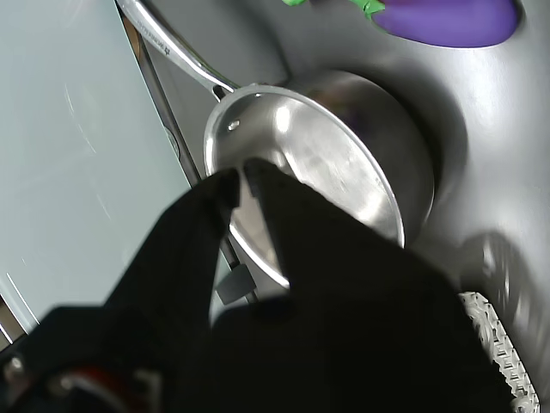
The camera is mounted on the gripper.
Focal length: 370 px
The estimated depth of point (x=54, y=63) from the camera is 46.0 cm.
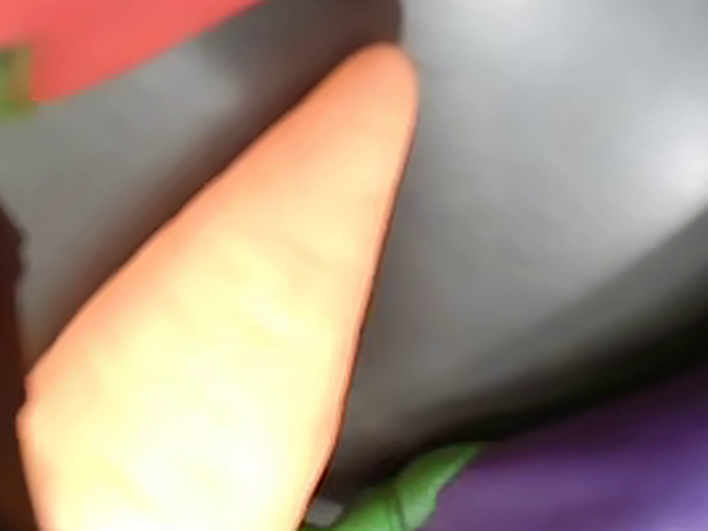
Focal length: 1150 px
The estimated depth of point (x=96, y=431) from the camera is 16.0 cm.
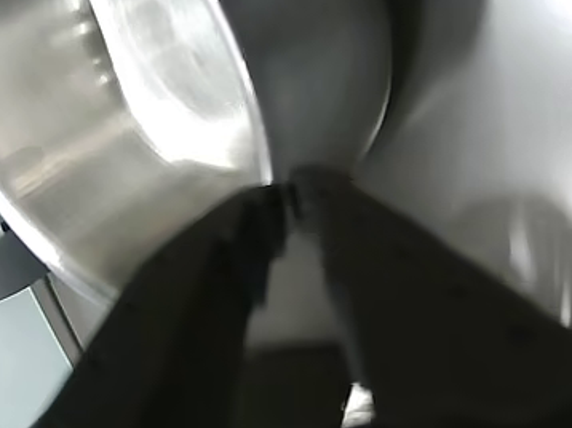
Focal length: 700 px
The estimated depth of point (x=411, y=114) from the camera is 27.5 cm.
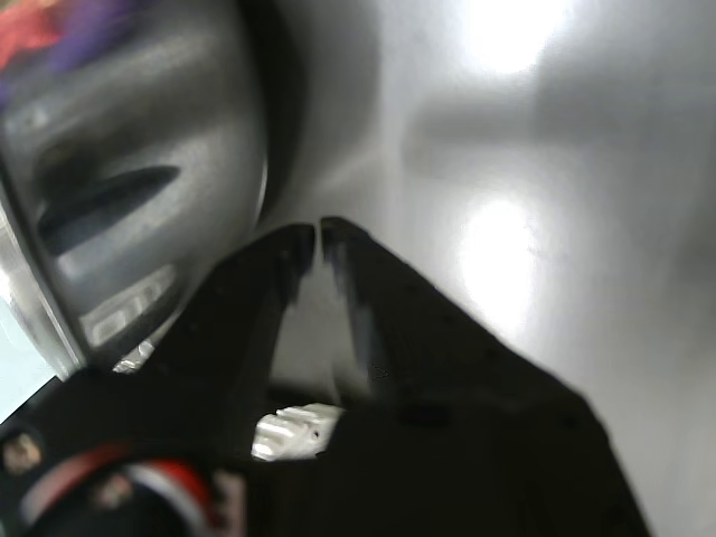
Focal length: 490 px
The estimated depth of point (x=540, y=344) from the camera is 15.1 cm.
